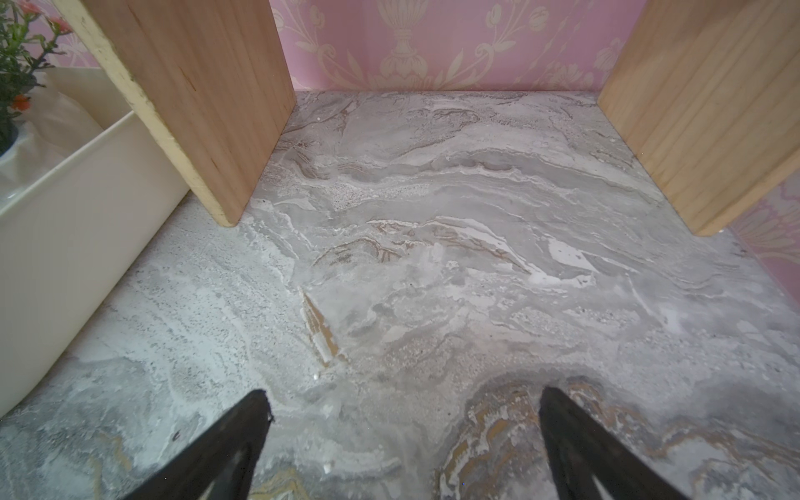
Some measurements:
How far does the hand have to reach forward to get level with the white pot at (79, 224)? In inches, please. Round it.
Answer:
Approx. 4 inches.
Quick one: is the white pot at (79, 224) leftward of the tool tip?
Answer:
yes
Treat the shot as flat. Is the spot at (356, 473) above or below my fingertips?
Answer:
Below.
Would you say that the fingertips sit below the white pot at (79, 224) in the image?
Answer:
Yes.
